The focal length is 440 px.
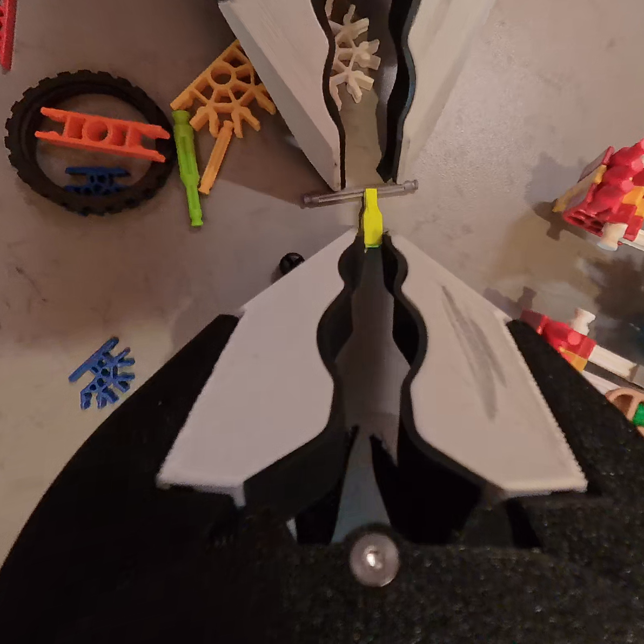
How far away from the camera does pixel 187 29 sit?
145 millimetres

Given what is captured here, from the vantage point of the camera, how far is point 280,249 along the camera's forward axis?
15.2 centimetres

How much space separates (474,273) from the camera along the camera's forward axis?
15.5 centimetres

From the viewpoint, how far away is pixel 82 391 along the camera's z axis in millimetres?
149

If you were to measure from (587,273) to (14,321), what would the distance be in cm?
19.9

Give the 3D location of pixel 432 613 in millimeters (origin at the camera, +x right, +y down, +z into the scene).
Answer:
(12, 31, 49)

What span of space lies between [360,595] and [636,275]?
0.168 m

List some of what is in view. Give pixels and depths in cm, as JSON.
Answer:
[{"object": "grey rod", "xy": [336, 196], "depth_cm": 14.9}]

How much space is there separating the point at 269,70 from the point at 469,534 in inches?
4.44

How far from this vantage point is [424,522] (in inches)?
6.26

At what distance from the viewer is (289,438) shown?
7.3cm

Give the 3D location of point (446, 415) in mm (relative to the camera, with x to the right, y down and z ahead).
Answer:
(22, 16, 74)

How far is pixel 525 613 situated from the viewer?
4.8 cm

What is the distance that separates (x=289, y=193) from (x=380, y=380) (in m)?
0.073

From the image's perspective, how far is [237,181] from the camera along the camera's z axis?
0.150 meters
